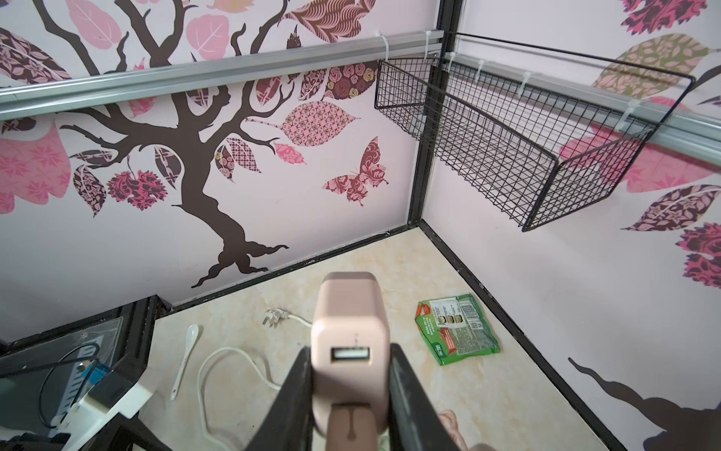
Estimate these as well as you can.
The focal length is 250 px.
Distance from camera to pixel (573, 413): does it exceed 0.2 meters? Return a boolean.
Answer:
true
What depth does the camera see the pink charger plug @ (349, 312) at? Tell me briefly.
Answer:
The depth at the pink charger plug @ (349, 312) is 0.082 meters.
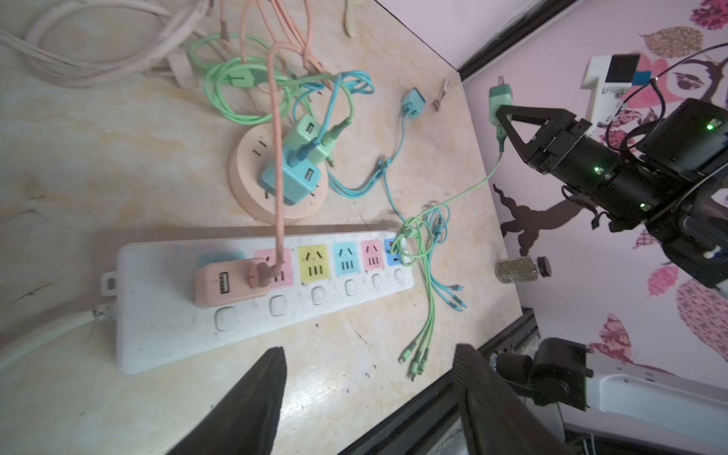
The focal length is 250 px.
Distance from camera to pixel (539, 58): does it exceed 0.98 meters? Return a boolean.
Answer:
false
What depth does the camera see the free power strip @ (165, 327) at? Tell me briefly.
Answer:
The depth at the free power strip @ (165, 327) is 0.173 meters.
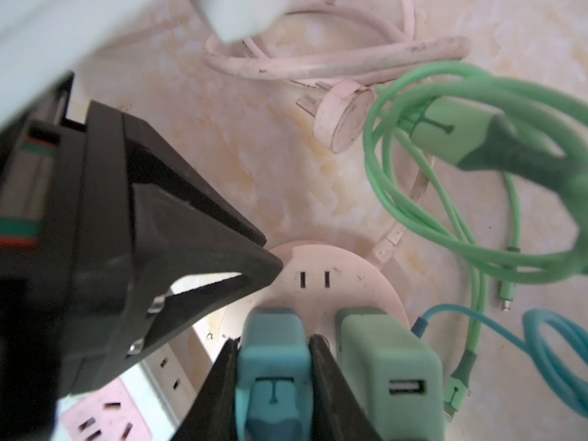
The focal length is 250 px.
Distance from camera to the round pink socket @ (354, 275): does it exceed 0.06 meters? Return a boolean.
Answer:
true
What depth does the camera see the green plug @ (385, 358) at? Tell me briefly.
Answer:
The depth at the green plug @ (385, 358) is 0.090 meters.
